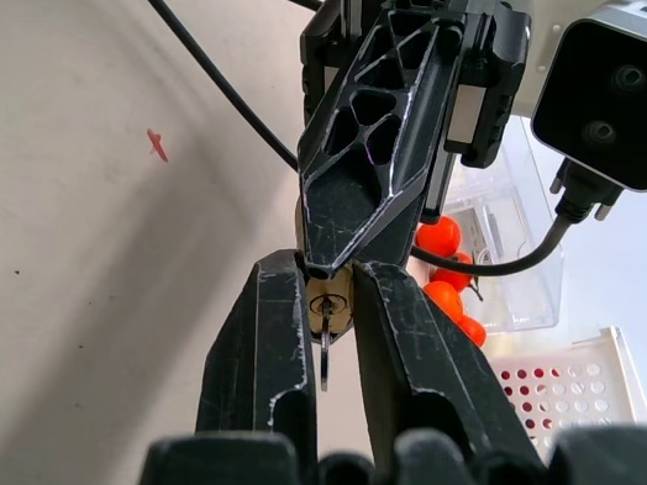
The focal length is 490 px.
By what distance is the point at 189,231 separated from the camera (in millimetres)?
205

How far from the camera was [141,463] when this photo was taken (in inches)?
6.29

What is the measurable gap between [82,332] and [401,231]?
0.106m

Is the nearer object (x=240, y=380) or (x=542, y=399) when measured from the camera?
(x=240, y=380)

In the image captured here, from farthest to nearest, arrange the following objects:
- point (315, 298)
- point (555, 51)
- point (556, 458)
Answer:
point (555, 51)
point (315, 298)
point (556, 458)

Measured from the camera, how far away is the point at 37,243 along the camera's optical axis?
0.145 m

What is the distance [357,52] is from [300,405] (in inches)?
3.61

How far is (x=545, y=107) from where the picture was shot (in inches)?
5.96

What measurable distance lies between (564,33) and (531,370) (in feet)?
1.345

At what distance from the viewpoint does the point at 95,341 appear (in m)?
0.155

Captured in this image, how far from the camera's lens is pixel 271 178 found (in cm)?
26.7

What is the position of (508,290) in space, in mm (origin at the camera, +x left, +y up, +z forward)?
(-199, -52, 539)

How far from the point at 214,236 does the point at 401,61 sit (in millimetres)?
126

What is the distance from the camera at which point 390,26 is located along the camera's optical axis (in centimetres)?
12.4

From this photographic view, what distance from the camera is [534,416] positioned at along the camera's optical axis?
468 millimetres

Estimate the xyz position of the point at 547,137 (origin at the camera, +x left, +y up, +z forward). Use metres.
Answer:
(-0.069, 0.033, 0.155)

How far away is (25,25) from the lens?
160mm

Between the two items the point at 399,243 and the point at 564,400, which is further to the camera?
the point at 564,400

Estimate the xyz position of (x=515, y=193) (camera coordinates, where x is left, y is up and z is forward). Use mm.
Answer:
(-196, 51, 513)

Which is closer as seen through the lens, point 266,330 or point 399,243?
point 266,330

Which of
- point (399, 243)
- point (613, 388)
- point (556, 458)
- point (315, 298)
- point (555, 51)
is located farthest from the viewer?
point (613, 388)
